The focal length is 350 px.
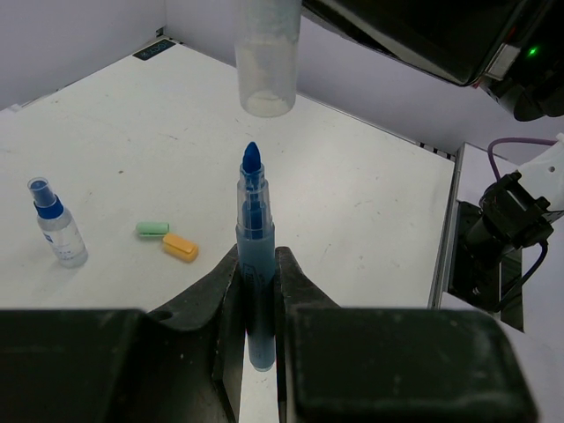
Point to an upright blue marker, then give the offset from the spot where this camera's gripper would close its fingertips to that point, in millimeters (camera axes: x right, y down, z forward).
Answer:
(253,211), offset (-1, -17, -57)

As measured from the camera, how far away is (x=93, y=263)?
420mm

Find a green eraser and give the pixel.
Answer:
[152,229]

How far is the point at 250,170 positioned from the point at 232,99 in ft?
2.123

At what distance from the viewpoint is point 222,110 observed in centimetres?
65.9

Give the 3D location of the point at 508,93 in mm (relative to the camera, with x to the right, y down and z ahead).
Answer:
(141, -73, 207)

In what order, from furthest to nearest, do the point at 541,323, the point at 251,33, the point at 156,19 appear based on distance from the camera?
the point at 156,19 > the point at 541,323 > the point at 251,33

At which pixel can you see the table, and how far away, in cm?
(370,211), 56.0 cm

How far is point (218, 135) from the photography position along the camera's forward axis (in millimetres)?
611

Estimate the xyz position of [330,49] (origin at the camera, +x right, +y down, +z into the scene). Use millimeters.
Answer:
(114, -340, 709)

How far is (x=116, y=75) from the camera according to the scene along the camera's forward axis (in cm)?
66.8

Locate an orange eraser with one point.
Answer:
(180, 248)

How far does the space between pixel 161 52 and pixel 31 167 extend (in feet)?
1.318

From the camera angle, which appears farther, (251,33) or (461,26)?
(461,26)

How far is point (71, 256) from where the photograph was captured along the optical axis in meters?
0.394

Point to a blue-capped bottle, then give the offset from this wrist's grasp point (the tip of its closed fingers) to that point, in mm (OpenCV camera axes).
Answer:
[58,227], offset (-219, -3, 205)

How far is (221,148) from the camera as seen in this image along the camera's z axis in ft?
1.937

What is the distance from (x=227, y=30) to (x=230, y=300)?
0.820 metres

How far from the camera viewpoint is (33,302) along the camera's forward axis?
0.378 m

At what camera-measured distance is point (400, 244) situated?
52.9 cm

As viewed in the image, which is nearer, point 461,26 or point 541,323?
point 461,26

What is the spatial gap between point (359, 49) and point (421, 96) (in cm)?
15.6

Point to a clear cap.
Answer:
(266,62)
